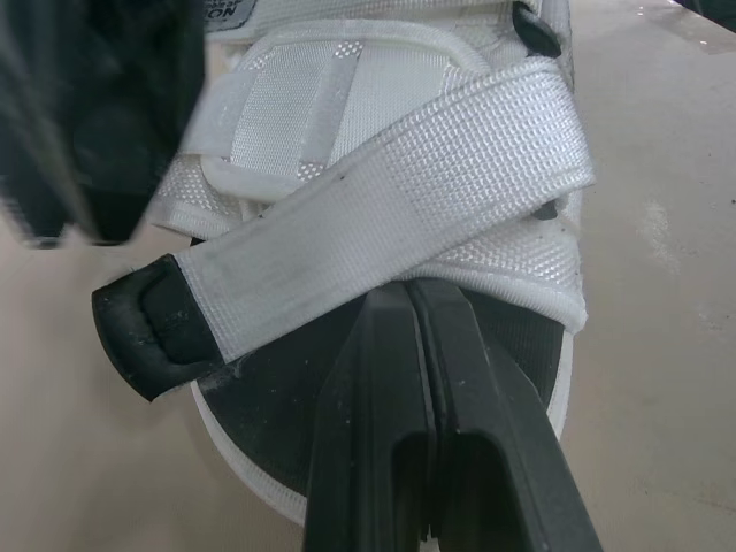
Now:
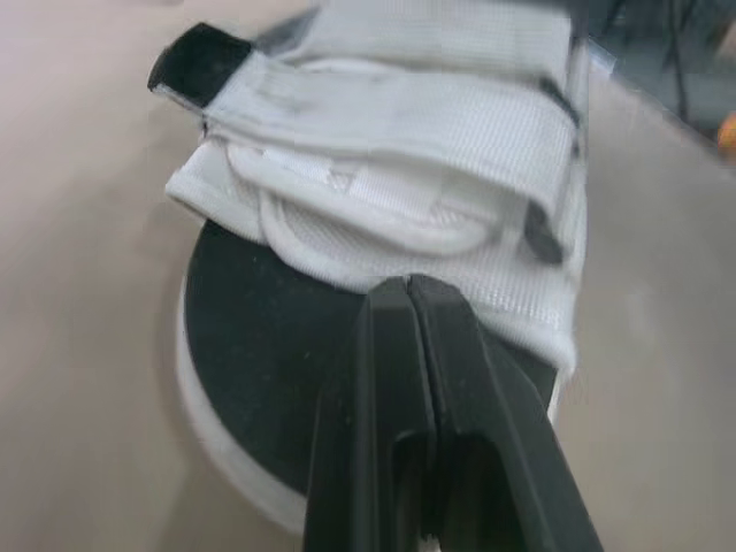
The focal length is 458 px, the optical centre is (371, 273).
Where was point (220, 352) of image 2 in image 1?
moved
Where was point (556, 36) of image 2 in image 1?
out of view
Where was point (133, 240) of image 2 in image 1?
hidden
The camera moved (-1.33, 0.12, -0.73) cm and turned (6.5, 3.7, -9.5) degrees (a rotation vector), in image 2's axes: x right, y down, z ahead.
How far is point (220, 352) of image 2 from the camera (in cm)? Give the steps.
Same point in image 1: it moved, so can't triangulate
Depth by eye ≈ 9.9 cm
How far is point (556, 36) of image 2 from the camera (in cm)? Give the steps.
Same point in image 1: out of view, so can't triangulate
Depth by eye ≈ 11.7 cm
